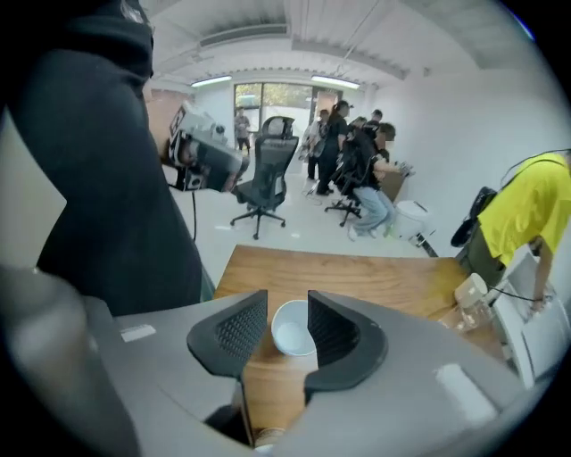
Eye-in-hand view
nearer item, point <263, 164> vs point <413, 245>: point <263, 164>
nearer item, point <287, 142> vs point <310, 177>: point <287, 142>
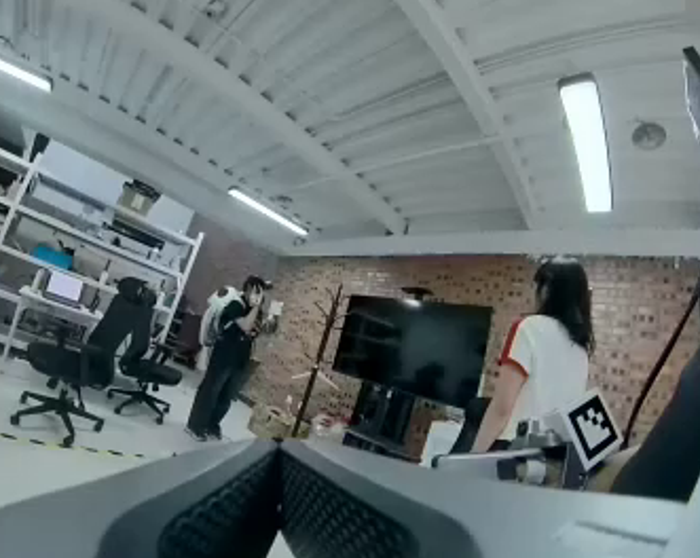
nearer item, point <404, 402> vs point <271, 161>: point <404, 402>
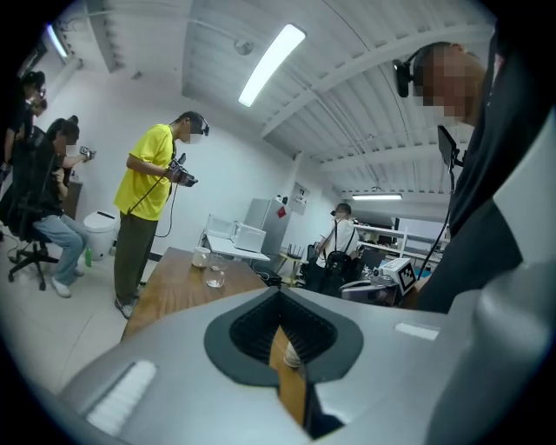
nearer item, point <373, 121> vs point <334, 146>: point <373, 121>
